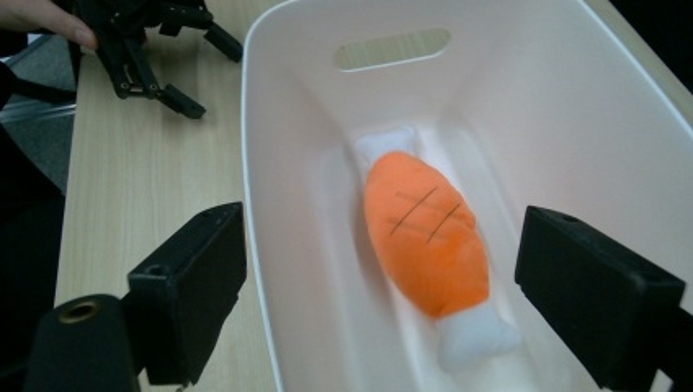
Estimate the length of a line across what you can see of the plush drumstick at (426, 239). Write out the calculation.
True span ~ 18.6 cm
Opposite edges: (386, 132), (472, 360)
Span in pixels = sqrt((472 - 386)**2 + (360 - 132)**2) = 244 px
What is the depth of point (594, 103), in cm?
20.2
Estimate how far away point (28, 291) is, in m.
0.361
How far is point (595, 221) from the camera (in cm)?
22.0
